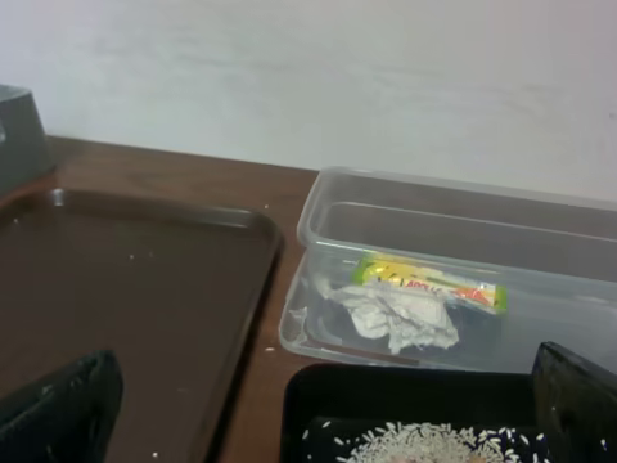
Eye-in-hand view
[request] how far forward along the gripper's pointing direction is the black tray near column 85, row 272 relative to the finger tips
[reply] 26 cm
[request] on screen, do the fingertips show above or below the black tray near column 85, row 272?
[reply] Below
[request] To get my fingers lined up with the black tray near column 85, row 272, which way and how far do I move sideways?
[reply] Left 21 cm
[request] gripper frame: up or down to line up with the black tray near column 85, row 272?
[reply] Down
